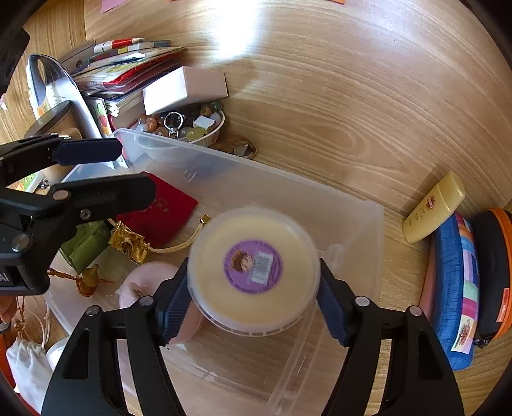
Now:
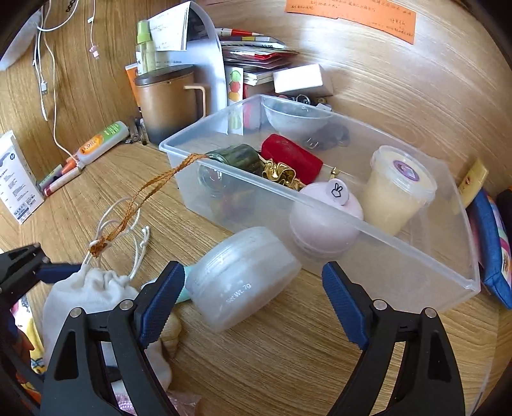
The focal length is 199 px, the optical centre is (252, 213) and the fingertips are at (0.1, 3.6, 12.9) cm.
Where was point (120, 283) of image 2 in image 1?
[35, 353]
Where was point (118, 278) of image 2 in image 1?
[35, 348]
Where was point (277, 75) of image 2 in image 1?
[145, 93]
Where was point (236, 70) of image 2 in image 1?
[98, 102]
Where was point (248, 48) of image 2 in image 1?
[105, 73]
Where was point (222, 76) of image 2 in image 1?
[88, 112]
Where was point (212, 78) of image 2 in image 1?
[83, 115]
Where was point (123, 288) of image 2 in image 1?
[35, 358]
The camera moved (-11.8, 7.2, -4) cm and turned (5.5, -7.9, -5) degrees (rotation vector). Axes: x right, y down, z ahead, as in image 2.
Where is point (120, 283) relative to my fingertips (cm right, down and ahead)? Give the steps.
Same point in image 1: (35, 353)
Lens distortion: too large to triangulate
Depth by eye ≈ 11.7 cm
Right of the camera ≈ -9.8 cm
Down from the camera ≈ 5.2 cm
Offset = (right, down, depth) - fingertips = (-9.8, 5.2, 11.7) - (0.1, 3.6, 12.9) = (-9.9, 1.6, -1.2) cm
If I closed now, would that point be between the fingertips? no
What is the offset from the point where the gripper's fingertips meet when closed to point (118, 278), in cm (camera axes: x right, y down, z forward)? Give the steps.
Same point in image 1: (35, 348)
Lens distortion: too large to triangulate
Depth by eye ≈ 12.2 cm
Right of the camera ≈ -10.4 cm
Down from the camera ≈ 5.1 cm
Offset = (right, down, depth) - fingertips = (-10.4, 5.1, 12.2) - (0.1, 3.6, 12.9) = (-10.5, 1.5, -0.7) cm
If I closed now, would that point be between the fingertips? no
